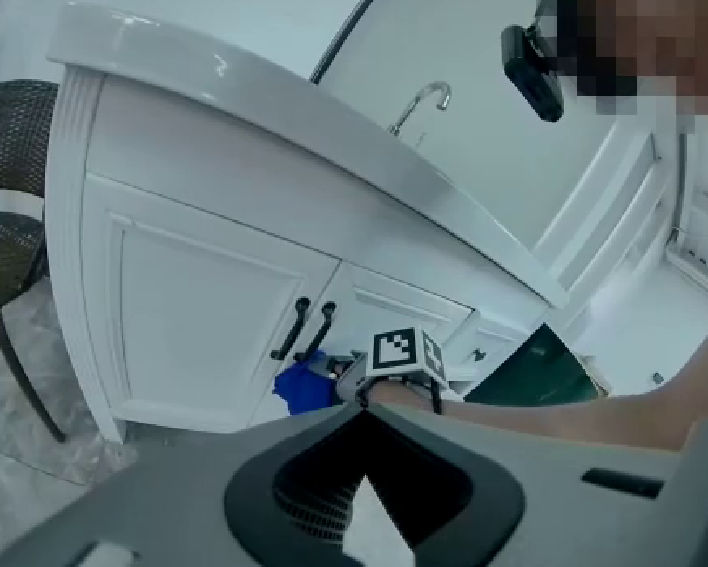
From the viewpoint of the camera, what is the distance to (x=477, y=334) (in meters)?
0.489

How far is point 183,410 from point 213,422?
7.2cm

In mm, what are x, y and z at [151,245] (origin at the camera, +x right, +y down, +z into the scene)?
(-216, -41, 220)

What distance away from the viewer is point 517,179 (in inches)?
41.51

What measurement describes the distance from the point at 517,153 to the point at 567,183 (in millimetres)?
586

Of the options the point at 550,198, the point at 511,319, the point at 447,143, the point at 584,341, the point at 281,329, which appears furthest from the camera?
the point at 584,341

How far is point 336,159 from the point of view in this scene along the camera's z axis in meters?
0.200

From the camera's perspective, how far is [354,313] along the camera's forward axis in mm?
361

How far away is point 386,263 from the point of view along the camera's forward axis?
1.045ft

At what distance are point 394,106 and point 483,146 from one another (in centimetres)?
45.9

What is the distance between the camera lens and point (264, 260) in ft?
0.888

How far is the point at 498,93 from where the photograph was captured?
2.550 feet

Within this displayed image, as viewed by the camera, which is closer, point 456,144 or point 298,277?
point 298,277

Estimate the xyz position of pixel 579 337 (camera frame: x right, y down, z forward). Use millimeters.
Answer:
(2741, 662, 2267)

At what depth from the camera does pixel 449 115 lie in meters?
0.807

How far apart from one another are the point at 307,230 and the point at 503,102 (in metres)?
1.141

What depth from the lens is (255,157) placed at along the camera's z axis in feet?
0.671

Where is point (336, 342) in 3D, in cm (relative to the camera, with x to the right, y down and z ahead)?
(-3.0, 9.7, 39.2)

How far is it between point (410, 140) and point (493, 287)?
695 mm

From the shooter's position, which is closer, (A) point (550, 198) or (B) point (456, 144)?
(B) point (456, 144)

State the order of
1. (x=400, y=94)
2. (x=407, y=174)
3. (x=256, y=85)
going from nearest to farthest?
(x=256, y=85), (x=407, y=174), (x=400, y=94)

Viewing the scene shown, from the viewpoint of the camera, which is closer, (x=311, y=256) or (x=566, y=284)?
(x=311, y=256)

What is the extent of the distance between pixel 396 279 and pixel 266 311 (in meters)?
0.183
